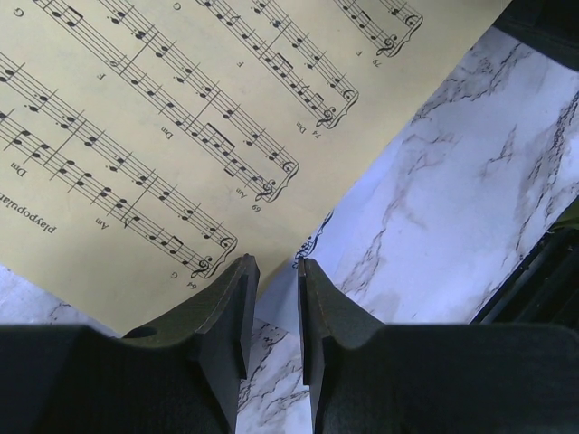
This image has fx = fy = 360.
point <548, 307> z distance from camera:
21.6cm
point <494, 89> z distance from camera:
18.4cm
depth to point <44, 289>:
13.0cm
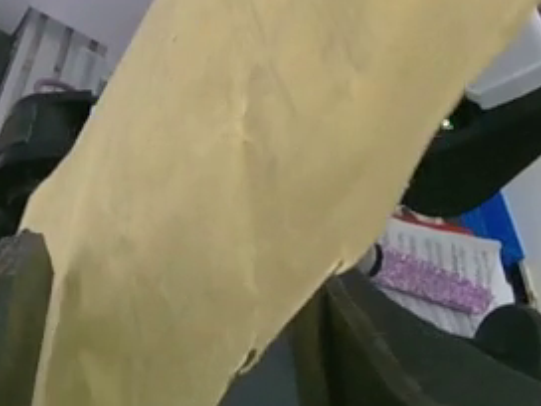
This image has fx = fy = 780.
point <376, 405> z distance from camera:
9.1cm
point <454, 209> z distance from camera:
51.4cm
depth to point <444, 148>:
47.7cm
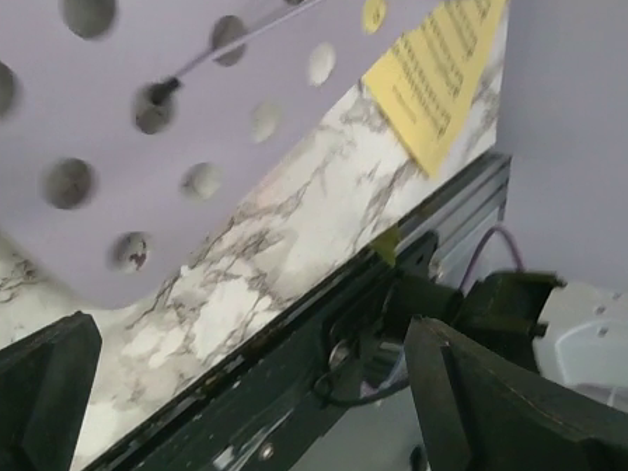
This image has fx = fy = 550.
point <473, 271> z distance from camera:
72.4cm
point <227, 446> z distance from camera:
36.2cm
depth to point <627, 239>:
66.5cm
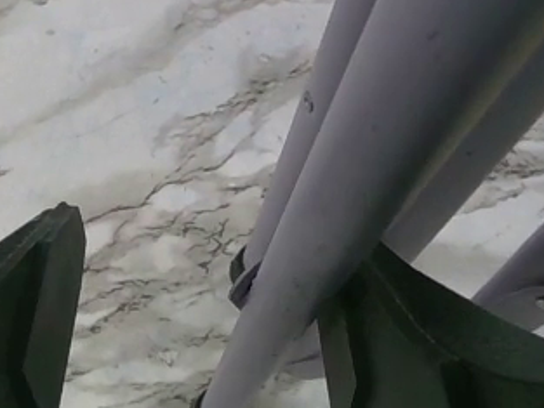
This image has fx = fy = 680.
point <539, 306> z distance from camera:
14.4cm
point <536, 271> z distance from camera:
13.9cm
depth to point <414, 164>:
9.0cm
